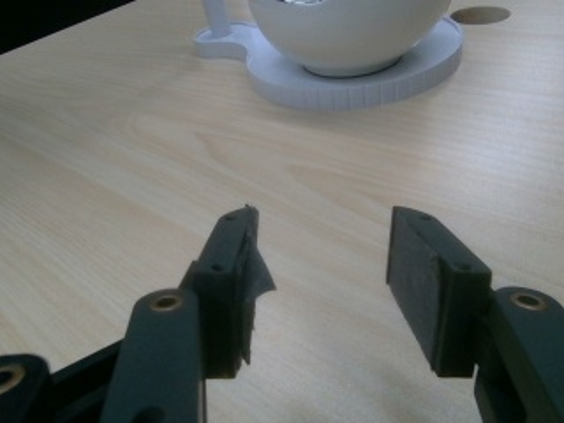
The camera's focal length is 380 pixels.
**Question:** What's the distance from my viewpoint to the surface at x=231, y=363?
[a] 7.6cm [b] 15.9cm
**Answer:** [a]

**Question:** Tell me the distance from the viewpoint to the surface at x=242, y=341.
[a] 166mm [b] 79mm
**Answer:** [b]

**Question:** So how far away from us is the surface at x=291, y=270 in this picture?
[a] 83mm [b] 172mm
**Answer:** [b]

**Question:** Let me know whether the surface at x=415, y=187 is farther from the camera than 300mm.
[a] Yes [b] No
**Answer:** [b]

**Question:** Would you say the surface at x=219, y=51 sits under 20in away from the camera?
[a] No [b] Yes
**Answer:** [b]

